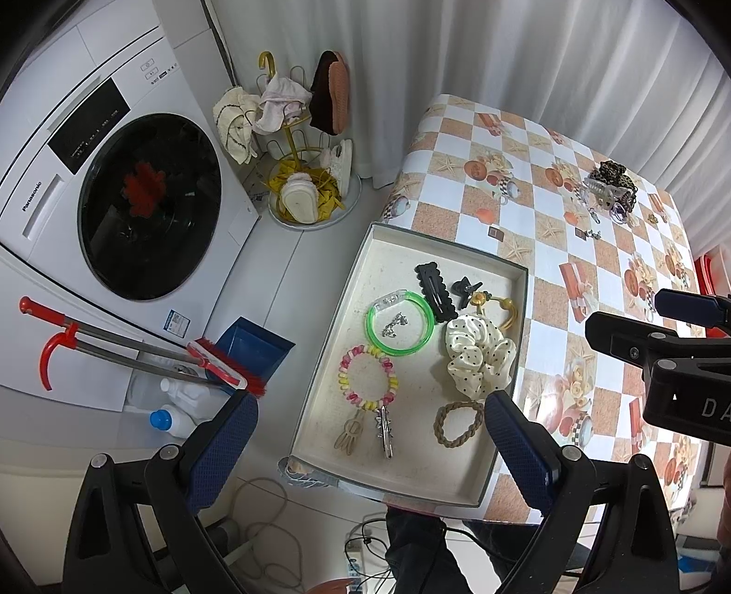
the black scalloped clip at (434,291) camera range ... 34.1 cm.
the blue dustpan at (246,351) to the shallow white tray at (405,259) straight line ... 74.5 cm.
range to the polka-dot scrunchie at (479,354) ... 28.4 cm.
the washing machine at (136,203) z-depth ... 48.5 cm.
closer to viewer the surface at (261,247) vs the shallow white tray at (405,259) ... The shallow white tray at (405,259).
